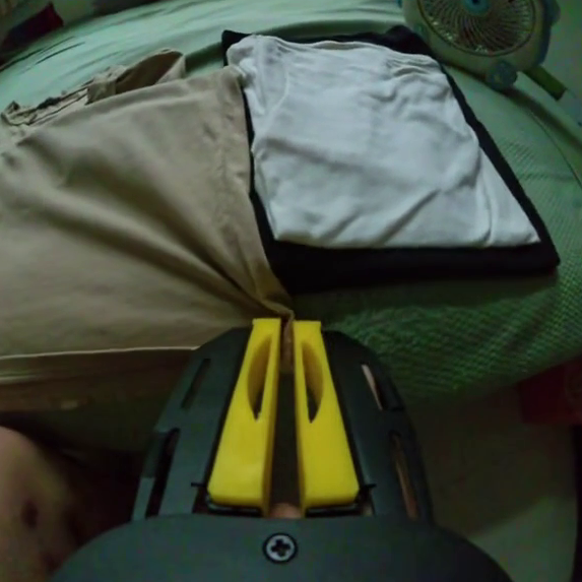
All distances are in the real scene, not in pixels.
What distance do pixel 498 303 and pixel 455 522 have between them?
71.7 centimetres

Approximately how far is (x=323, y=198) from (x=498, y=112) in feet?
1.36

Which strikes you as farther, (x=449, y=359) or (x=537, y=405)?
(x=537, y=405)

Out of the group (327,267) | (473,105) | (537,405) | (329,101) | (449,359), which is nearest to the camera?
(327,267)

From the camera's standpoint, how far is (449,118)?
0.859ft

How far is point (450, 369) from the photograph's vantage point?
20.2 cm

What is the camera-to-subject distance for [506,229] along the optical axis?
0.21 metres

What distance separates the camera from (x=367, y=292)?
0.19 m

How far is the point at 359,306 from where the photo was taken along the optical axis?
7.31 inches

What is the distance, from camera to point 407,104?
258 mm

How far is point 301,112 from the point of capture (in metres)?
0.22

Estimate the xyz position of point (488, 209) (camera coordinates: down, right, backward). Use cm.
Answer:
(-8.0, 17.8, -22.0)

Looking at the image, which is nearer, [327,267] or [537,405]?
[327,267]

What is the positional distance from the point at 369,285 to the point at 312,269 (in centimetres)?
4.2

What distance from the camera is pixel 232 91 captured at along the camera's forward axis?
241 millimetres

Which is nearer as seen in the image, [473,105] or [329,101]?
[329,101]

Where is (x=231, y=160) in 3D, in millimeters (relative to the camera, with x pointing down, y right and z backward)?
(-101, -46, -208)

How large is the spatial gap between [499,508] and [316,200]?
3.106 ft

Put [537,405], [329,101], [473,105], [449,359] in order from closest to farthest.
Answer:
[449,359], [329,101], [473,105], [537,405]

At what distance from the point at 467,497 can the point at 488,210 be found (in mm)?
759

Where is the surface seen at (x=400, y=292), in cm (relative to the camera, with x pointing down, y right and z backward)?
(-0.1, 7.7, -19.1)

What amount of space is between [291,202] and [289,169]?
31 mm

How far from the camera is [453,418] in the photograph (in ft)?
2.08
